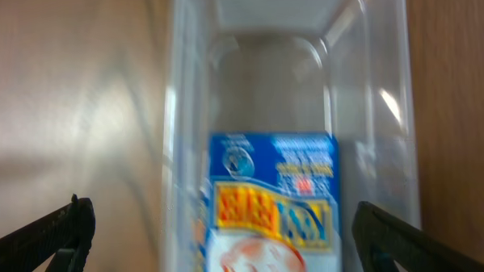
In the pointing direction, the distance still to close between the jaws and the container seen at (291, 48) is 18.6 cm.
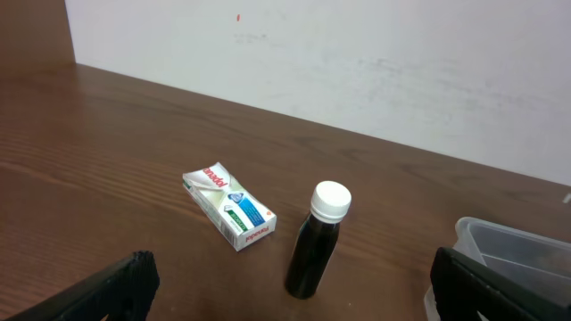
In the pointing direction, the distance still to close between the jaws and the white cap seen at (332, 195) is 11.7 cm.
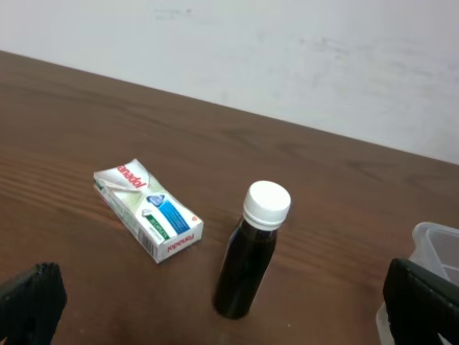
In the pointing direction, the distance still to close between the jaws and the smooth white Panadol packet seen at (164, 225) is 16.8 cm.
